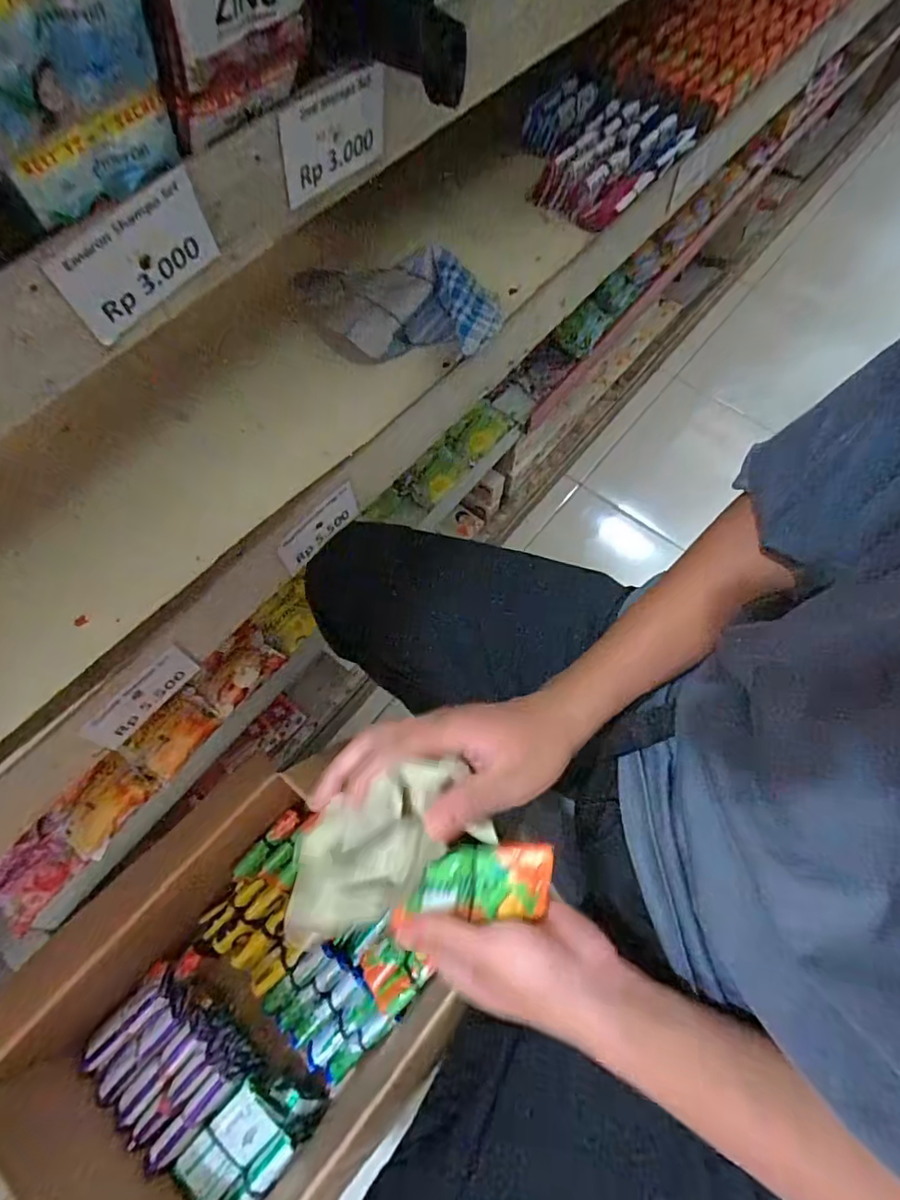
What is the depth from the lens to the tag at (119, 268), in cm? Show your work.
Opposite edges: (65, 302), (198, 201)
Physical size parallel to the image plane ≈ 10.0 cm
Size in pixels = √((198 - 65)² + (302 - 201)²) = 167 px
Focal length ≈ 550 px
Depth = focal length × physical size / size in pixels = 550 × 10.0 / 167 = 32.9 cm
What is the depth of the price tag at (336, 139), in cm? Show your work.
Opposite edges: (378, 66), (291, 210)
Physical size parallel to the image plane ≈ 11.7 cm
Size in pixels = √((378 - 291)² + (210 - 66)²) = 168 px
Depth = focal length × physical size / size in pixels = 550 × 11.7 / 168 = 38.3 cm
